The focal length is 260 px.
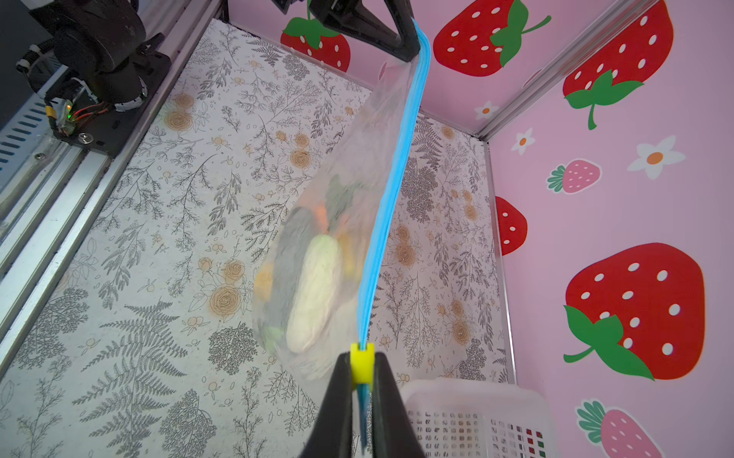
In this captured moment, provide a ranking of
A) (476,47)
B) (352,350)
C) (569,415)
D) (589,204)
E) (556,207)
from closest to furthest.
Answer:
(352,350), (569,415), (589,204), (556,207), (476,47)

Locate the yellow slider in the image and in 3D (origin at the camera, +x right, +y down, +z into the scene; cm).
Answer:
[362, 363], at (0.0, 4.4, 8.5)

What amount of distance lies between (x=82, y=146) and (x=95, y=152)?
1.4cm

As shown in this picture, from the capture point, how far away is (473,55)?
1.974ft

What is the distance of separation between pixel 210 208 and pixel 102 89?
0.200 meters

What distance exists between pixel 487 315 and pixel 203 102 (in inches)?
26.13

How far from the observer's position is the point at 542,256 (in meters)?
0.542

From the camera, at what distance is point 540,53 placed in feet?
1.909

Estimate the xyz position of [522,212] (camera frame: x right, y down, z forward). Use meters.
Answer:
(0.377, -0.024, 0.610)

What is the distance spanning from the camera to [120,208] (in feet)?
1.162

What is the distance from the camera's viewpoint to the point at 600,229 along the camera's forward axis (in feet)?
1.503

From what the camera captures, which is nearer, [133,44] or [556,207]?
[133,44]

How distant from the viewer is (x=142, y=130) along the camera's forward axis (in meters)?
0.399

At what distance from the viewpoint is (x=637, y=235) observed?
16.09 inches

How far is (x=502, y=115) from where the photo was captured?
0.711 metres

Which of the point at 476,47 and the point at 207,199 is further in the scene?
the point at 476,47

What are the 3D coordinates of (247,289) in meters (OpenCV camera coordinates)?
(-0.170, 0.092, 0.379)

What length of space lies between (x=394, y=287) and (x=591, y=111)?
20.45 inches
